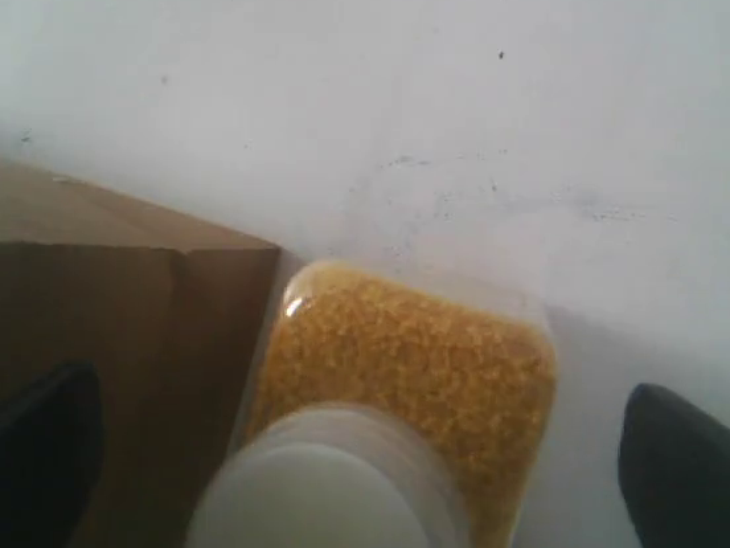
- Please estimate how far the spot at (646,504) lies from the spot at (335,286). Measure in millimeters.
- They're about 65 mm apart.
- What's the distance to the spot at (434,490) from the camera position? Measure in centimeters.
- Its depth is about 9.3 cm.
